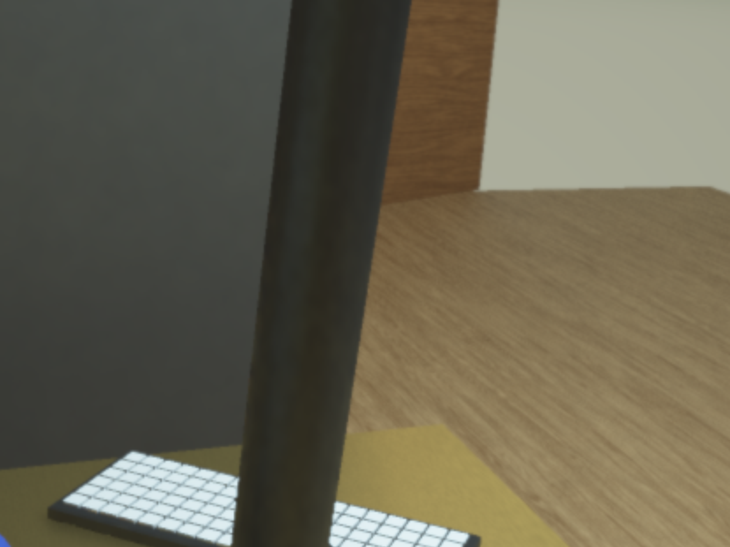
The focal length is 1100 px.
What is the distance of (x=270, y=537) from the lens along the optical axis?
56.6cm

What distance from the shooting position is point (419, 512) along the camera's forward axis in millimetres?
1007

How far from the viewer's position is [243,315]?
1470 millimetres

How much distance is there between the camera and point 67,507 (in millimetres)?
949

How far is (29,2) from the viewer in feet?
4.159
